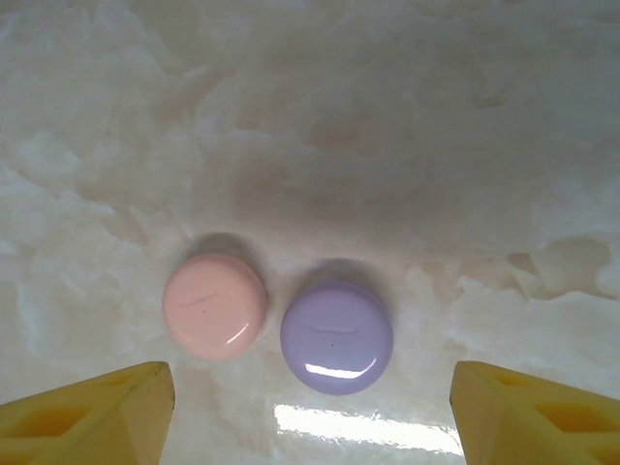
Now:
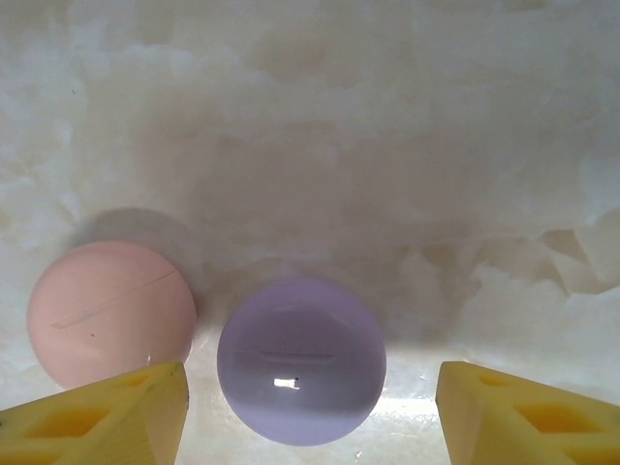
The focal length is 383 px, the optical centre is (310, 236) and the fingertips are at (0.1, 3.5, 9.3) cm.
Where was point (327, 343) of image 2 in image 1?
[353, 321]
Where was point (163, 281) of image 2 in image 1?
[248, 280]
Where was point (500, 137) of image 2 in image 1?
[474, 189]
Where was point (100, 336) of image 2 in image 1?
[208, 313]
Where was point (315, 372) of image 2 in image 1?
[345, 341]
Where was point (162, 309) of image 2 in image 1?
[247, 297]
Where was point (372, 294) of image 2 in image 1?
[386, 295]
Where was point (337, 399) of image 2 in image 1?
[357, 358]
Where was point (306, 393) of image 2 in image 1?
[339, 355]
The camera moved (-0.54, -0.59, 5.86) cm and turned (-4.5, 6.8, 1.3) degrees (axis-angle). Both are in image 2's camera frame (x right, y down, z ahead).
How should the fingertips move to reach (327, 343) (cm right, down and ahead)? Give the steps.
Same point in image 1: (353, 321)
Lens distortion: small
Corrected for the turn = (353, 321) rotated by (4.5, -6.8, -1.3) degrees = (309, 289)
Parallax in y = 289 - 343 = -54 px
Pixels from centre = 289 - 236 = 53 px
Depth = (focal length * move down - pixels from centre * move ahead) / parallax = (383 * (-0.59) - 53 * 5.86) / (-54) = (-225.97 - 310.58) / (-54) = -536.55 / (-54) = 9.9 cm
Right of the camera = (x - centre x) * depth / focal length = (327 - 310) * 9.9 / 383 = 0.4 cm
Down from the camera = (y - centre y) * depth / focal length = (343 - 236) * 9.9 / 383 = 2.8 cm
From the fingertips = (right, down, depth) - fingertips = (0.4, 2.8, 9.9) - (0.1, 3.5, 9.3) = (0.3, -0.7, 0.6) cm
Between the fingers? maybe
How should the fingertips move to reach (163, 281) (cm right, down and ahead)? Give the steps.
Same point in image 1: (248, 280)
Lens distortion: small
Corrected for the turn = (248, 280) rotated by (4.5, -6.8, -1.3) degrees = (201, 252)
Parallax in x = 201 - 163 = 38 px
Pixels from centre = 201 - 310 = -109 px
Depth = (focal length * move right - pixels from centre * move ahead) / parallax = (383 * (-0.54) - (-109) * 5.86) / 38 = (-206.82 - (-638.74)) / 38 = 431.92 / 38 = 11.4 cm
Right of the camera = (x - centre x) * depth / focal length = (163 - 310) * 11.4 / 383 = -4.4 cm
Down from the camera = (y - centre y) * depth / focal length = (281 - 236) * 11.4 / 383 = 1.3 cm
From the fingertips = (right, down, depth) - fingertips = (-4.4, 1.3, 11.4) - (0.1, 3.5, 9.3) = (-4.5, -2.2, 2.1) cm
Between the fingers? no
